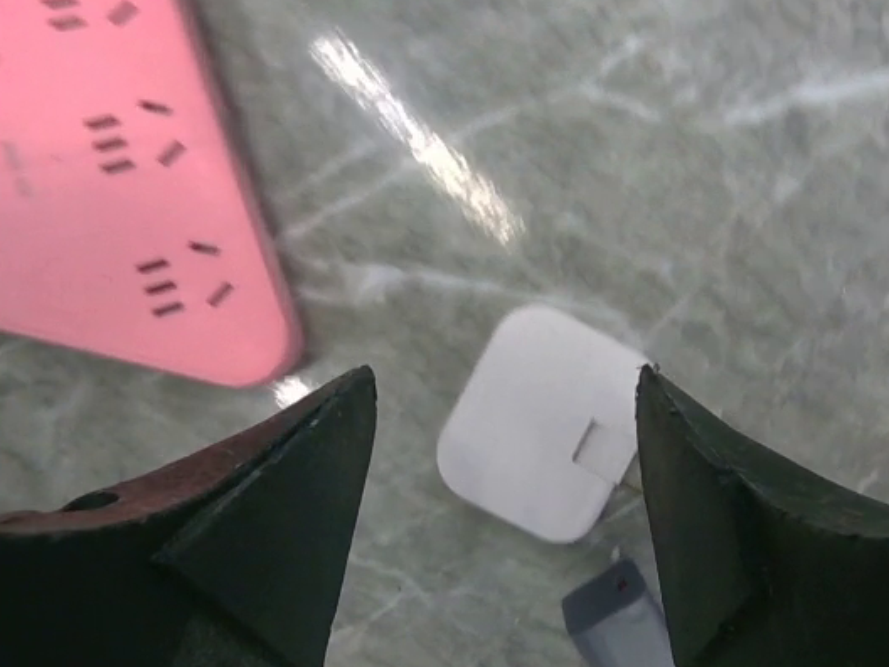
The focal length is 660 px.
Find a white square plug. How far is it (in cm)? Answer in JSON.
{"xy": [544, 440], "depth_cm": 20.4}
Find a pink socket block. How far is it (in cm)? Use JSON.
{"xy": [110, 157], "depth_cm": 18.0}
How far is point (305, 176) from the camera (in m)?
0.217
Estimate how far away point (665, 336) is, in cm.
22.2
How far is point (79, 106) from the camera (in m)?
0.179
